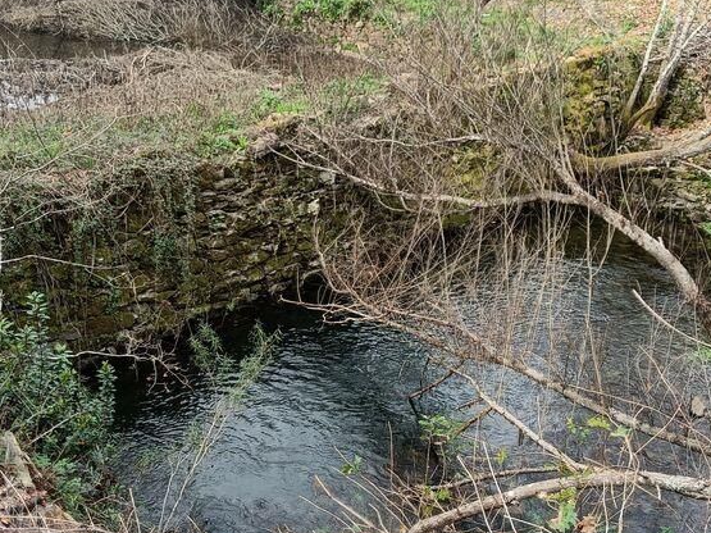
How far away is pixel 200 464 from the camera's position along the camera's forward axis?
6.86 m

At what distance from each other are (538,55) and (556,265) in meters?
2.15

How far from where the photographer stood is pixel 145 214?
29.7 ft

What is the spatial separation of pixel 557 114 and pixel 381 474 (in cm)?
364

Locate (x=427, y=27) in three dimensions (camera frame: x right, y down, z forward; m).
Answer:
(0.79, -2.62, 8.87)

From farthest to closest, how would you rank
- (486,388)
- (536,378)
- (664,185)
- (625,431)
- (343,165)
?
(664,185), (343,165), (486,388), (536,378), (625,431)

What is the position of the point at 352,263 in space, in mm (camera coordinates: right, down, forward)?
(-27, -18, 7293)

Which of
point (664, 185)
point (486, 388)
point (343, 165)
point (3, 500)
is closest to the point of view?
point (3, 500)

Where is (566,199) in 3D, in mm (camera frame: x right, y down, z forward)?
(1762, -547, 6570)

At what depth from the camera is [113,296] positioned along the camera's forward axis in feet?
28.6

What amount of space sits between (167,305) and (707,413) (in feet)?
19.6

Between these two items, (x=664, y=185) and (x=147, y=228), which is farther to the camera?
(x=664, y=185)

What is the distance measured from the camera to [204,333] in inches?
349

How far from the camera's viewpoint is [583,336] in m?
7.90

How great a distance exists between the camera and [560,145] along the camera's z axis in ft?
22.7

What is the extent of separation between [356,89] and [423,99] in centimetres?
341

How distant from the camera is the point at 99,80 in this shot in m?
12.0

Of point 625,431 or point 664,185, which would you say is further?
point 664,185

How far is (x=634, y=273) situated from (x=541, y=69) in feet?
12.4

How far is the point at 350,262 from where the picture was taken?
755 cm

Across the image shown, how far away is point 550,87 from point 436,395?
3213 mm

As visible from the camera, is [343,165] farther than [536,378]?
Yes

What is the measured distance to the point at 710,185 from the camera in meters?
11.9
